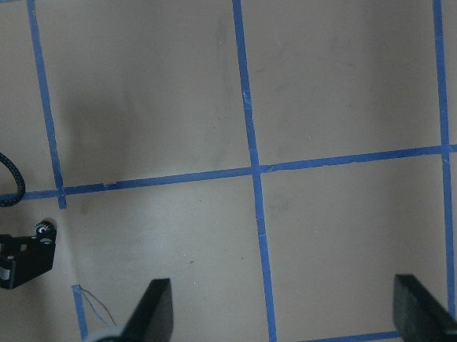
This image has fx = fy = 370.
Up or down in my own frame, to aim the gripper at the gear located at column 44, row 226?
down
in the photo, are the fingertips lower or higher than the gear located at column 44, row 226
lower
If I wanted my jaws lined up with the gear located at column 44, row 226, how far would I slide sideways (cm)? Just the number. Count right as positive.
-27.2
